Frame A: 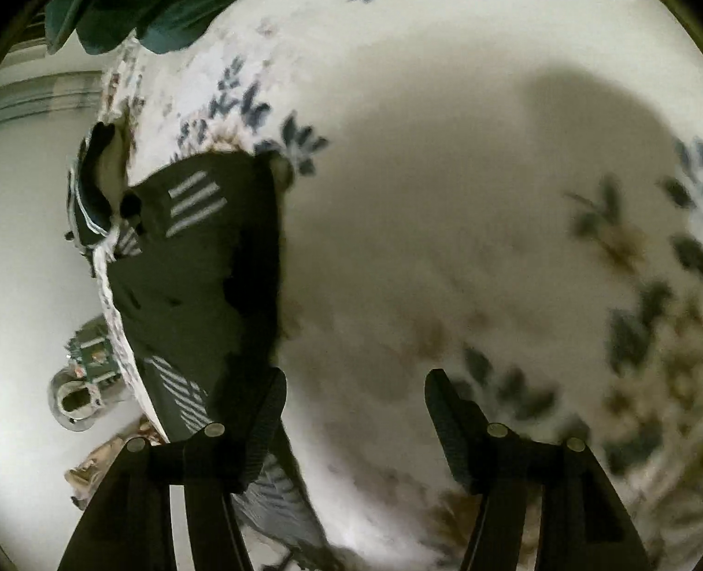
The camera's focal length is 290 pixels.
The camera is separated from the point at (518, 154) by 3.7 inches.
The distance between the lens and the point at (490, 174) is 4.0 inches.
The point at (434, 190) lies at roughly 4.5 inches from the camera.
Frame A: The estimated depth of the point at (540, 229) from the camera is 3.8 inches.
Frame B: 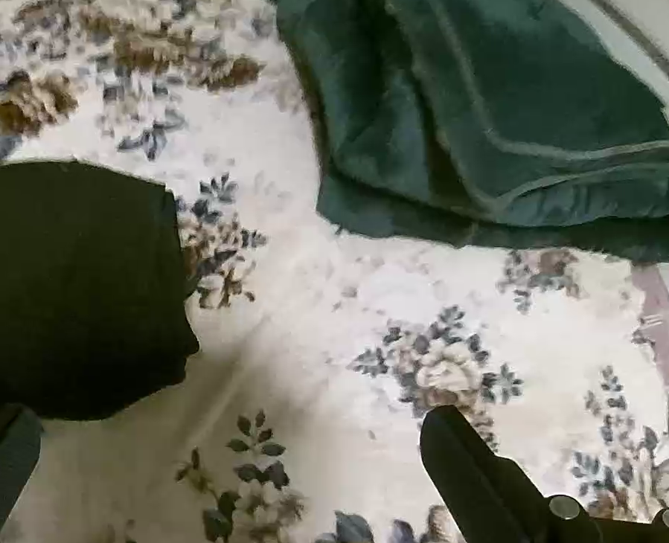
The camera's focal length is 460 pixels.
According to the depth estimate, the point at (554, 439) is 21.3 inches from the camera.
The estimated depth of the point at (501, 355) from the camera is 22.9 inches.
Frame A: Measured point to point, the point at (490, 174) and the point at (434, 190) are 1.0 inches apart.
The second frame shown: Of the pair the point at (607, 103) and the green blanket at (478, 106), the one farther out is the point at (607, 103).
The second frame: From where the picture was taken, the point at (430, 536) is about 16.6 inches away.
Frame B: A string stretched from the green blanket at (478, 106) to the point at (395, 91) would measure 3.7 inches.
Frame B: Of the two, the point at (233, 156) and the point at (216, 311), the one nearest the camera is the point at (216, 311).
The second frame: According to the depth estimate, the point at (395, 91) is 17.8 inches from the camera.
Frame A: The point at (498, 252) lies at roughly 4.3 inches from the camera.
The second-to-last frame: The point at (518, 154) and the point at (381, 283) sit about 3.5 inches from each other.
